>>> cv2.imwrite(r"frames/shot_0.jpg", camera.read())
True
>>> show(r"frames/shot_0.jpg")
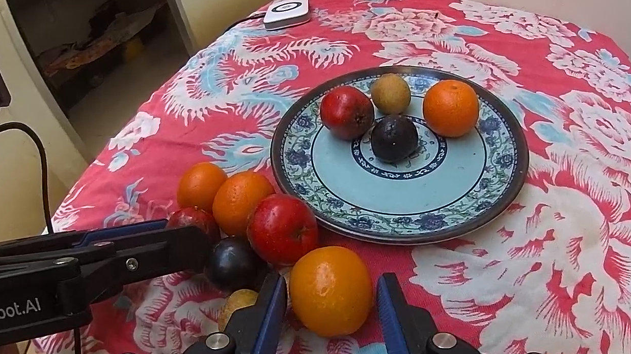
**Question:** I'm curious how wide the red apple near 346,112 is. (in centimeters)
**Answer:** 3.3

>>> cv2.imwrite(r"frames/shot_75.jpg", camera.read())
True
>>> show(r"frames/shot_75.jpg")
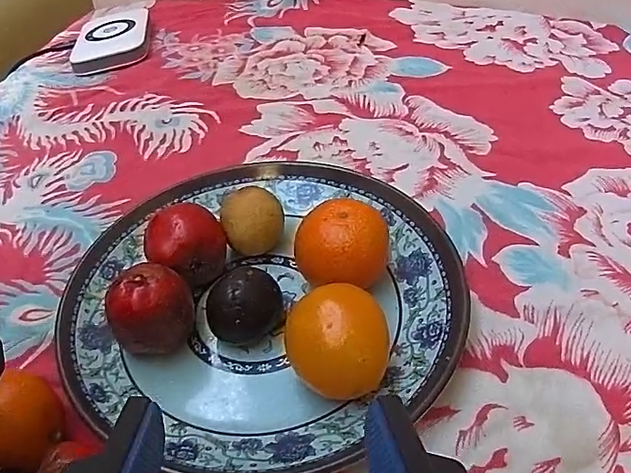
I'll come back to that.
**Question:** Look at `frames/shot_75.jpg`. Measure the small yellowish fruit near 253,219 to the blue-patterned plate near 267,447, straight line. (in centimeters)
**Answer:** 8.9

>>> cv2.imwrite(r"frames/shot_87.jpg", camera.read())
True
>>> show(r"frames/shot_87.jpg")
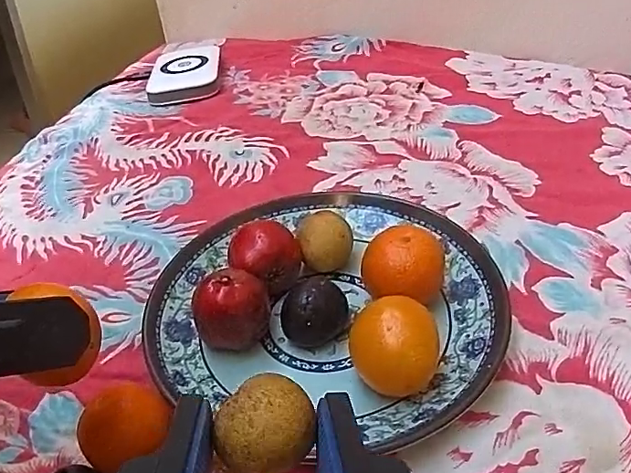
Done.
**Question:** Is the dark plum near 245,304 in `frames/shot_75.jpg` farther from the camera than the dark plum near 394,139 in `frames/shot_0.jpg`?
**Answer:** yes

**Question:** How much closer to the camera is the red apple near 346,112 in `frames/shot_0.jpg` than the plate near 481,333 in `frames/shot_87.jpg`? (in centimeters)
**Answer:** 3.5

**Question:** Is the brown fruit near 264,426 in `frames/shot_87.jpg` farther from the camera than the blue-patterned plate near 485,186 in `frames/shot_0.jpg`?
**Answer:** no

